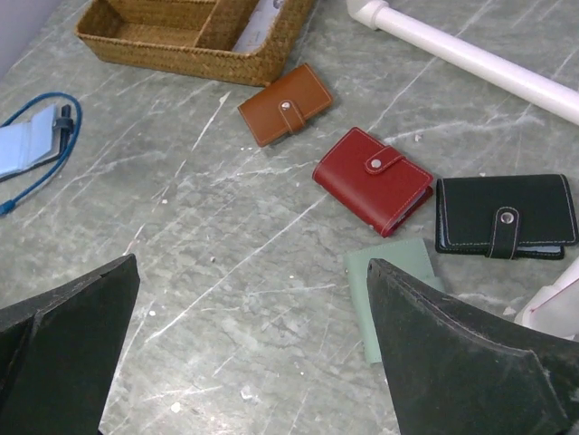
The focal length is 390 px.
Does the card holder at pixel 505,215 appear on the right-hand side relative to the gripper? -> yes
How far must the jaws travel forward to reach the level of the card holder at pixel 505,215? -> 14.2cm
